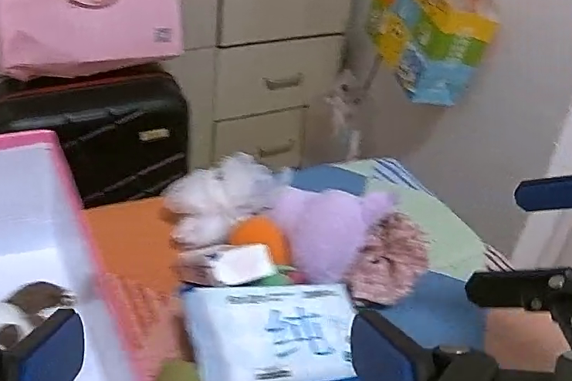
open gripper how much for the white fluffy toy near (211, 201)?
4.8 centimeters.
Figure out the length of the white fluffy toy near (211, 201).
9.1 centimeters.
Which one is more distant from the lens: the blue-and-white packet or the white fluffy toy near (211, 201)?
The white fluffy toy.
